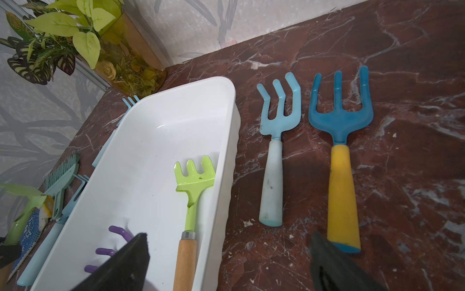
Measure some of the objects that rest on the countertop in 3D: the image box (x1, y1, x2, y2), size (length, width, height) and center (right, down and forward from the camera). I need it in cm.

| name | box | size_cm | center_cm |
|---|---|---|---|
| light blue garden fork | [257, 72, 301, 227] | [20.3, 6.0, 2.5] | [6.4, -0.3, 23.1] |

